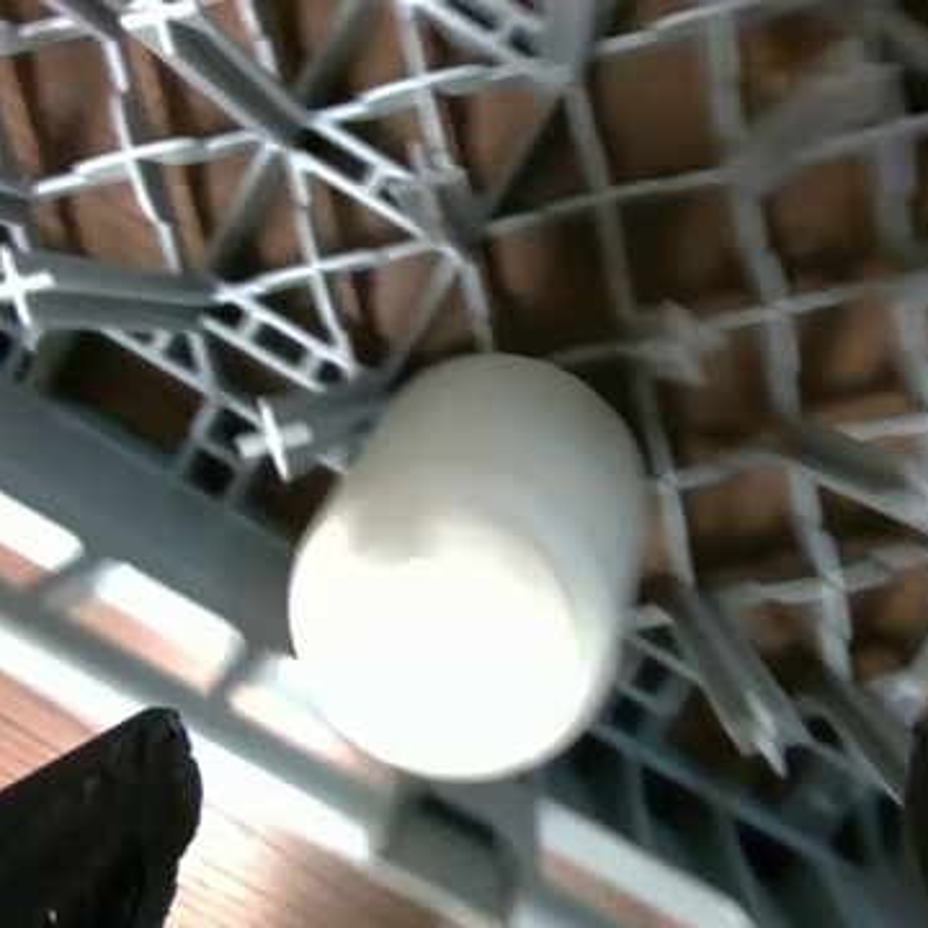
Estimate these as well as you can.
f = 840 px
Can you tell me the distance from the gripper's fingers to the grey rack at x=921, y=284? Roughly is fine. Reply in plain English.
The gap is 0.18m.
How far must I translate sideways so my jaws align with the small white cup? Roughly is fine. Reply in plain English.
0.01m to the left to line up with the small white cup.
